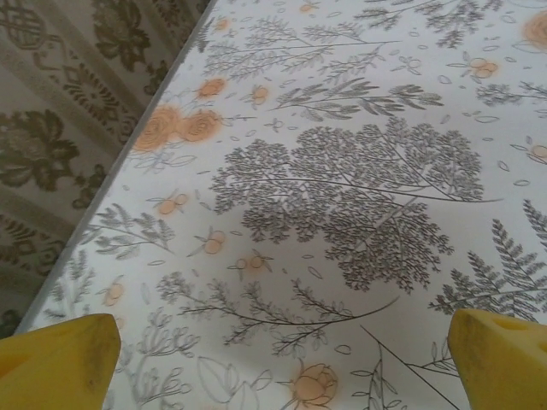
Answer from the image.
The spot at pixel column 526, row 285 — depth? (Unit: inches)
Around 6 in.
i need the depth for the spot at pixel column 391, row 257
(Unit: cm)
Around 17 cm.
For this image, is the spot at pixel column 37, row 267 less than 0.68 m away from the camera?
Yes.
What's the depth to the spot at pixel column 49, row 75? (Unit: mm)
Around 264 mm.
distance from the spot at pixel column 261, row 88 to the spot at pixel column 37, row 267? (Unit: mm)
Around 237 mm.
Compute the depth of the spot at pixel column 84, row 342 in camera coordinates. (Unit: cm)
Around 8 cm.
